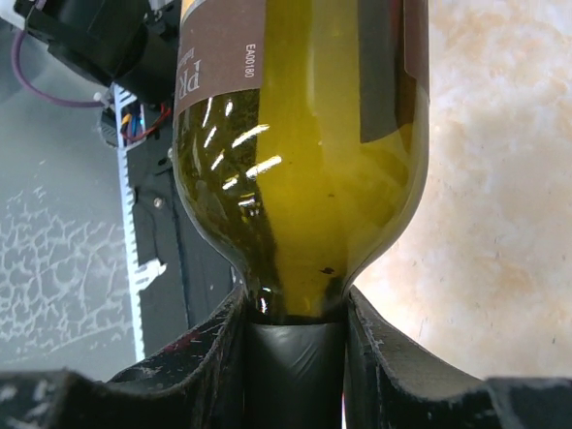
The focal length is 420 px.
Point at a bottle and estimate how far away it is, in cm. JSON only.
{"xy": [300, 113], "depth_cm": 9.3}
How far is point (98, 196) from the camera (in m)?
0.453
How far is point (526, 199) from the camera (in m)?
0.281
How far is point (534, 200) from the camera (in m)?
0.279
